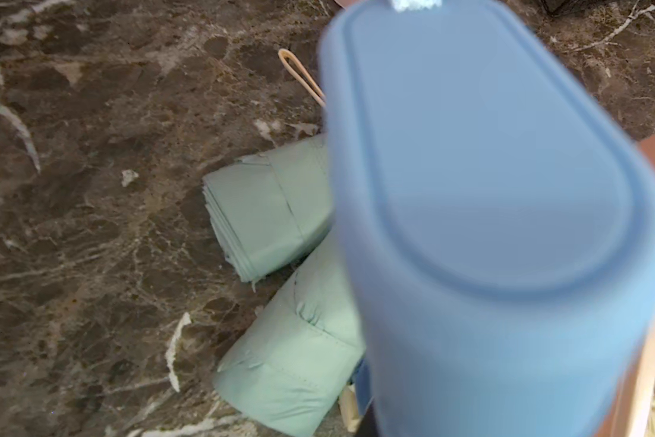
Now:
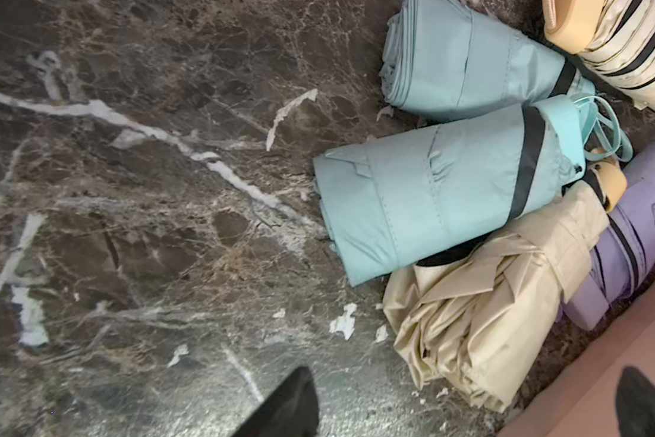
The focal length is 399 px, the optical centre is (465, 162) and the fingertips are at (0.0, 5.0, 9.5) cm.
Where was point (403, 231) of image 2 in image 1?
[318, 374]
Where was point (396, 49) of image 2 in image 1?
[222, 242]
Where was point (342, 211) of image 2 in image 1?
[255, 403]
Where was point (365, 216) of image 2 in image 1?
[278, 390]
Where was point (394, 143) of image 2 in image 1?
[266, 319]
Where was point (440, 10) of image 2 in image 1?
[239, 179]
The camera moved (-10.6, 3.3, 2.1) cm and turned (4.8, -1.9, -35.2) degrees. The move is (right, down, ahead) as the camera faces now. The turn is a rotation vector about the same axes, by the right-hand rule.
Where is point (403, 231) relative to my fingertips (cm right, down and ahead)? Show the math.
Same point in image 1: (318, 374)
Lens distortion: small
Without the rotation = (318, 374) rotated by (-4.8, 1.9, 35.2) degrees = (220, 288)
Shift in x = 220 - 403 = -183 px
Pixels from centre = 220 - 465 = -245 px
Depth = (focal length * move right - pixels from centre * move ahead) / shift = (399 * (-10.6) - (-245) * 2.1) / (-183) = (-4229.4 - (-514.5)) / (-183) = -3714.9 / (-183) = 20.3 cm
Right of the camera ≈ -3.1 cm
Down from the camera ≈ 3.3 cm
Offset = (right, down, depth) - fingertips = (-3.1, 3.3, 20.3) - (0.0, 5.0, 9.5) = (-3.1, -1.7, 10.8) cm
Between the fingers? no
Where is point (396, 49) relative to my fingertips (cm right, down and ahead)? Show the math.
Same point in image 1: (222, 242)
Lens distortion: small
Without the rotation = (222, 242) rotated by (-4.8, 1.9, 35.2) degrees = (227, 123)
Shift in x = 227 - 396 = -169 px
Pixels from centre = 227 - 465 = -238 px
Depth = (focal length * move right - pixels from centre * move ahead) / shift = (399 * (-10.6) - (-238) * 2.1) / (-169) = (-4229.4 - (-499.8)) / (-169) = -3729.6 / (-169) = 22.1 cm
Right of the camera ≈ -3.8 cm
Down from the camera ≈ -5.8 cm
Offset = (right, down, depth) - fingertips = (-3.8, -5.8, 22.1) - (0.0, 5.0, 9.5) = (-3.8, -10.8, 12.6) cm
Between the fingers? no
